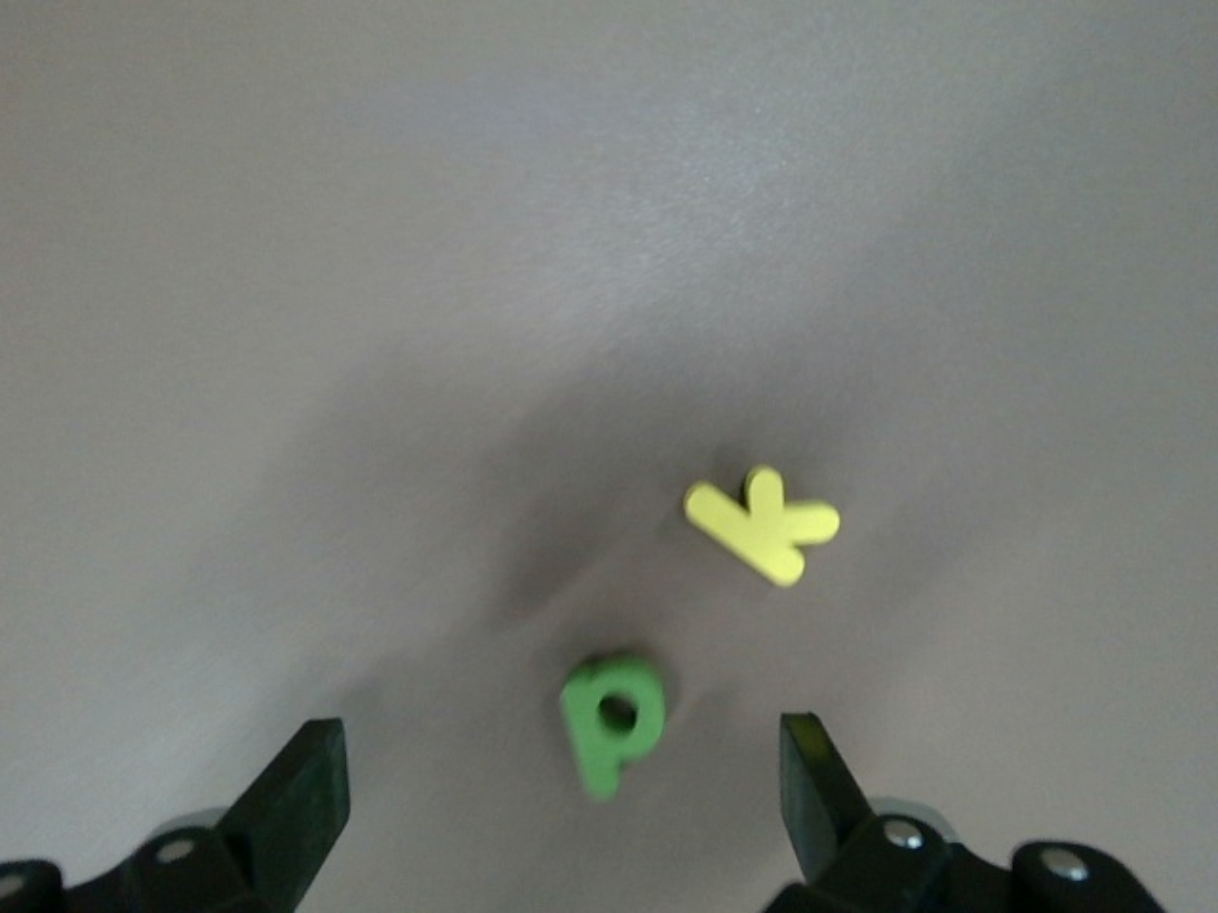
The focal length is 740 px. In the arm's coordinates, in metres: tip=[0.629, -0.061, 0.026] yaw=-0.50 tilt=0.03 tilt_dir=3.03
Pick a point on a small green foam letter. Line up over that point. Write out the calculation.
Small green foam letter: at (611, 699)
Going straight down, the gripper lands at: (570, 687)
Offset right in the picture ~ 0.010 m
Offset up in the picture ~ -0.006 m
Picture right, in the arm's axes = (cos(yaw), sin(yaw)) = (cos(-0.50), sin(-0.50)) = (0.878, -0.479)
Picture up, in the arm's axes = (-sin(yaw), cos(yaw)) = (0.479, 0.878)
Move = offset right * picture right + offset up * picture up = 0.010 * (0.878, -0.479) + (-0.006) * (0.479, 0.878) = (0.006, -0.010) m
New position = tip + move = (0.629, -0.061) + (0.006, -0.010) = (0.635, -0.071) m
Distance to move = sqrt(0.006**2 + (-0.010)**2) = 0.012 m
Already lined up (within 0.02 m)? 0.012 < 0.02, so yes
